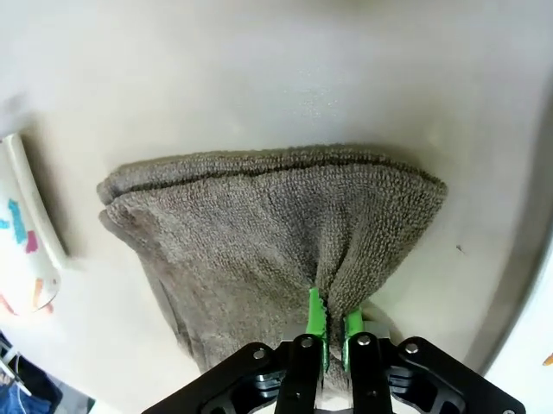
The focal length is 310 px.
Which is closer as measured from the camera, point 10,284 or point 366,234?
point 366,234

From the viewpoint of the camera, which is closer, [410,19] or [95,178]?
[410,19]

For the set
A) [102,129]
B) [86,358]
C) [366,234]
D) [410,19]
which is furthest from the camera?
[86,358]

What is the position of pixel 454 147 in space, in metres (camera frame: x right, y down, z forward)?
(0.071, -0.027, 0.106)

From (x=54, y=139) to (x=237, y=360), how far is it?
0.163 m

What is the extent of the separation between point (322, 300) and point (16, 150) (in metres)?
0.204

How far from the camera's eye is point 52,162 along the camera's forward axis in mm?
164

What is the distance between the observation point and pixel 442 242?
0.127 meters

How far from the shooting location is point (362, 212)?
4.55 inches

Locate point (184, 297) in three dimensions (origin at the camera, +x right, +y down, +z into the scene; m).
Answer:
(-0.048, 0.045, 0.167)

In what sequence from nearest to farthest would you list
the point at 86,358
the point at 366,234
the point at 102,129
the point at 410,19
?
the point at 410,19
the point at 366,234
the point at 102,129
the point at 86,358

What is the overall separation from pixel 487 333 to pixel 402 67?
15.2 centimetres

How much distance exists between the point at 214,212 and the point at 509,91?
0.429 feet

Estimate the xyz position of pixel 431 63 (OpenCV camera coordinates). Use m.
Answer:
(0.057, -0.055, 0.094)

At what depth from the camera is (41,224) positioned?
17.1 centimetres

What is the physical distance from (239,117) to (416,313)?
0.428ft

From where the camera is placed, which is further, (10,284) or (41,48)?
(10,284)

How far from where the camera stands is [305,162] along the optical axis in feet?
0.391

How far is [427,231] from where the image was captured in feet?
0.414

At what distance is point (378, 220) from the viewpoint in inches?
4.49

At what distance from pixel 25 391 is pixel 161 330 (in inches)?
86.07

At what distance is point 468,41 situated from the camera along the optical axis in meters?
0.085

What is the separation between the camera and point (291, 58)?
106 millimetres
